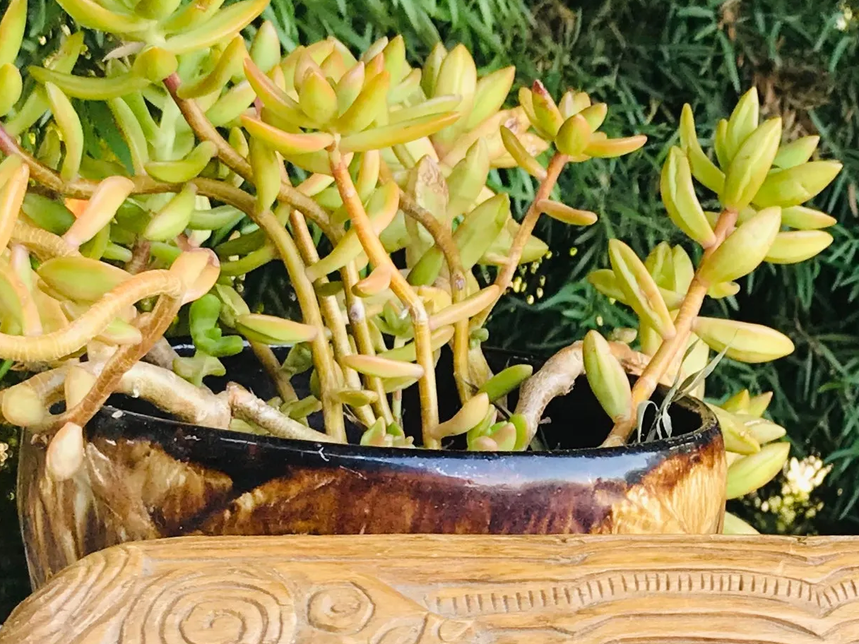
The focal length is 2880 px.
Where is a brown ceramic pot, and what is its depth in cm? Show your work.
Location: (350, 486)
Edges: (18, 491), (719, 481)
Apparent size = sqrt((719 - 18)**2 + (491 - 481)**2) = 701 px
Real size ~ 15.8 cm
Depth = focal length * real size / apparent size = 2880 * 15.8 / 701 = 64.9 cm
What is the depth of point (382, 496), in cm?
64.2
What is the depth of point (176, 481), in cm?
64.5
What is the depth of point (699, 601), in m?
0.595
